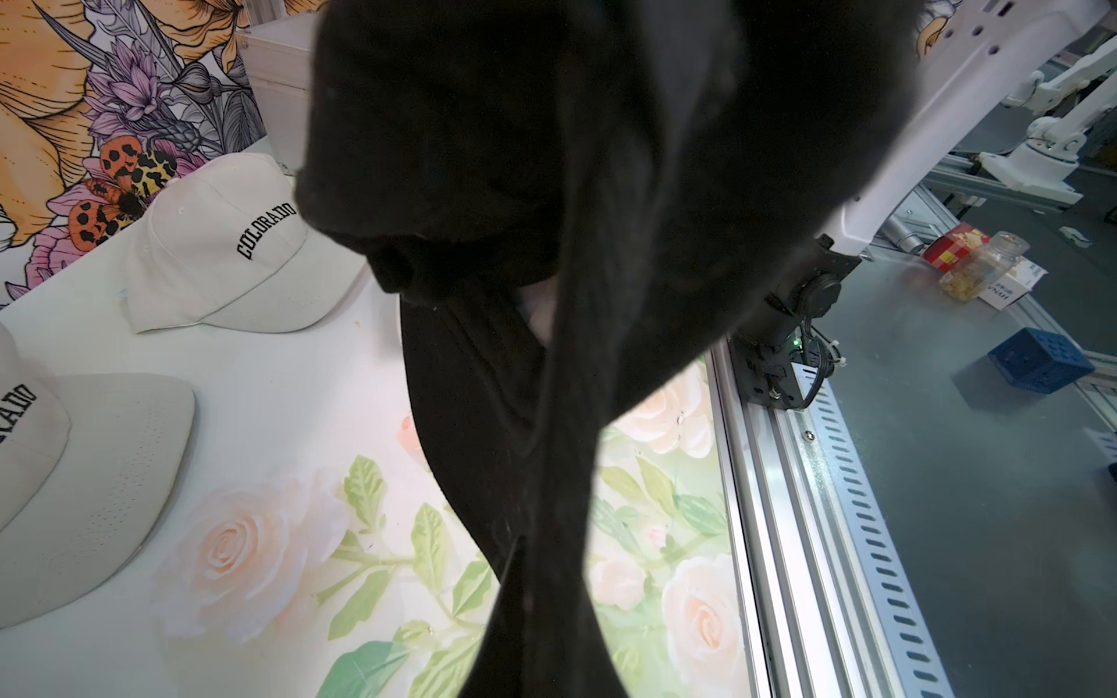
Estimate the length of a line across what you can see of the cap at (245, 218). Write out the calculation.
Real span: about 19.1 cm
Edge pixels: (245, 153), (245, 330)
Apparent span = 330 - 153 = 177 px
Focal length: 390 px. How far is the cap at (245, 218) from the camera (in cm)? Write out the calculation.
Distance from the camera = focal length * real span / apparent span = 390 * 19.1 / 177 = 42.1 cm
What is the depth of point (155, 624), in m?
0.251
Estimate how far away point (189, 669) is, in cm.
24.0
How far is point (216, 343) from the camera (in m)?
0.382
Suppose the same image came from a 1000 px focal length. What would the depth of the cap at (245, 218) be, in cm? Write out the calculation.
Distance from the camera = focal length * real span / apparent span = 1000 * 19.1 / 177 = 107.9 cm
